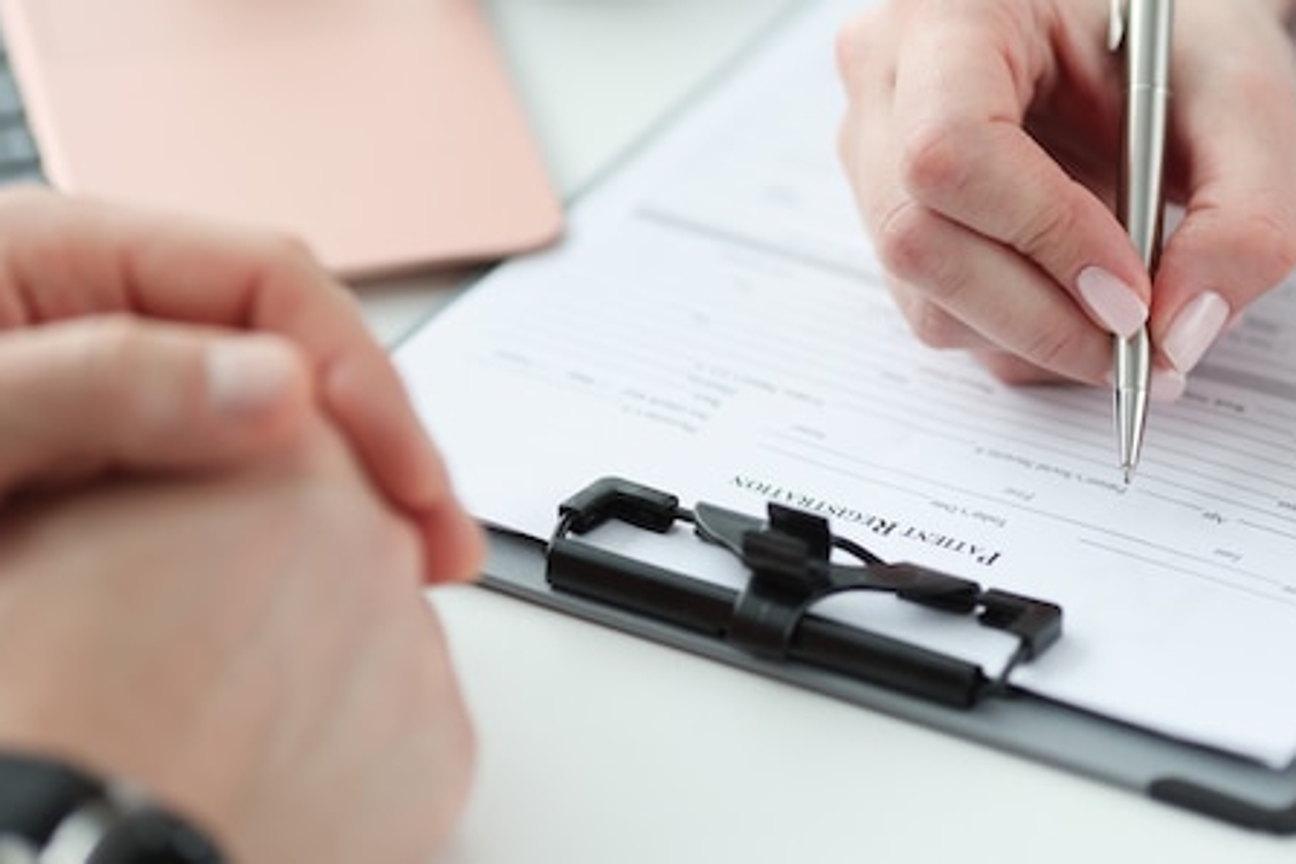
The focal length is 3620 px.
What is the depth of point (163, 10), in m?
0.83
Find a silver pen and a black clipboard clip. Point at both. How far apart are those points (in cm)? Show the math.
Silver pen: pixel (1140, 91), depth ≈ 69.3 cm
Black clipboard clip: pixel (790, 590), depth ≈ 64.1 cm
Gap across the image ≈ 11.2 cm
Depth gap = 69.3 - 64.1 = 5.2 cm
Total distance = √(gap across the image² + depth gap²) = √(11.2² + 5.2²) = 12.3 cm
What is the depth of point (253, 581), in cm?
56.8
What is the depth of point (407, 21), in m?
0.83
